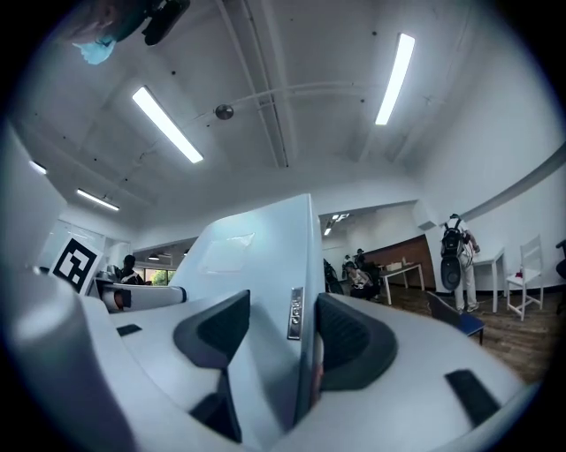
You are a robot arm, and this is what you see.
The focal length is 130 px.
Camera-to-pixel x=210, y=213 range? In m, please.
2.93 m

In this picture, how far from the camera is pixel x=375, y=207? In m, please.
2.46 m

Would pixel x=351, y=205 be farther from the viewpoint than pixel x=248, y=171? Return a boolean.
false

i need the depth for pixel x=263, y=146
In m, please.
2.54 m

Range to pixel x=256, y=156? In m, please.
2.79 m

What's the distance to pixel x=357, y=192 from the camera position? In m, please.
2.56 m

